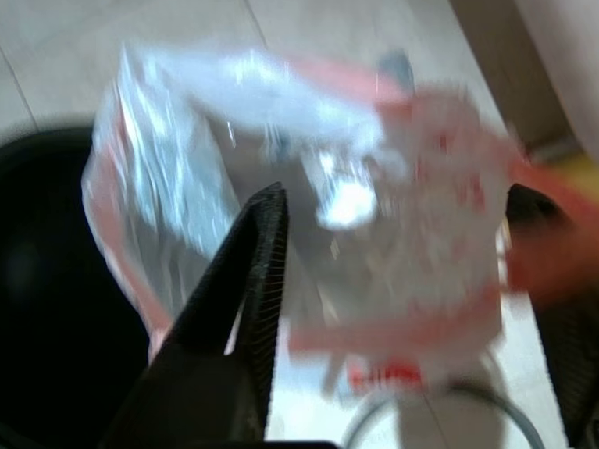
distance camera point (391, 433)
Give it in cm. 60.6 cm.
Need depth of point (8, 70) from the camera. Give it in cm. 67.1 cm.
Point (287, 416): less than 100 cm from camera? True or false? True.
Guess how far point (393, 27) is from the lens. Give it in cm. 56.9 cm.
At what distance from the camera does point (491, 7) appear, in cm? 54.5 cm.
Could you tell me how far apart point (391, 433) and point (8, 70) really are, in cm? 65.5 cm.
